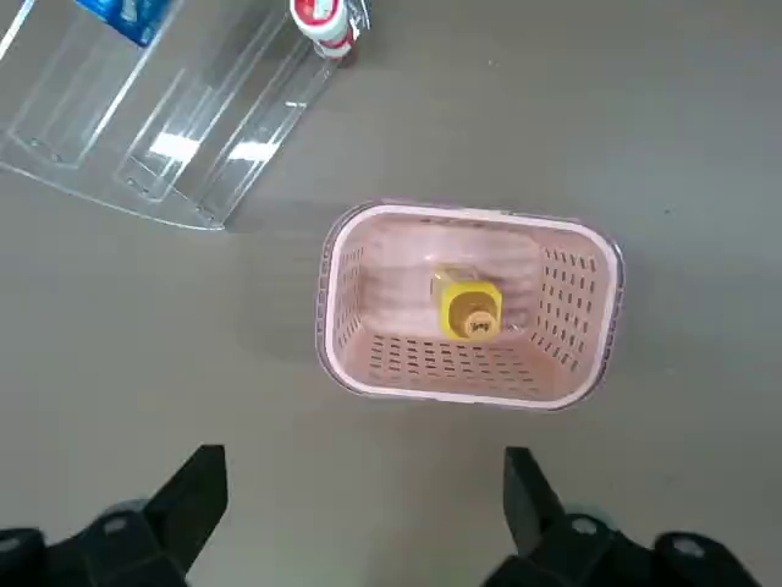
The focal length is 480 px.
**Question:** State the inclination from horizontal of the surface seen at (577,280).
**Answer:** 84°

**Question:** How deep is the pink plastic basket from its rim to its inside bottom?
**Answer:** 17.2 centimeters

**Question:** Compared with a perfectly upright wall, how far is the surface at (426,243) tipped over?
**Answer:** 87°

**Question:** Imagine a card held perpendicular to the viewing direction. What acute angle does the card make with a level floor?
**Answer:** 10°

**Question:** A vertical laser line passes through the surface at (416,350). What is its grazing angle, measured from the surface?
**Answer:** 6°

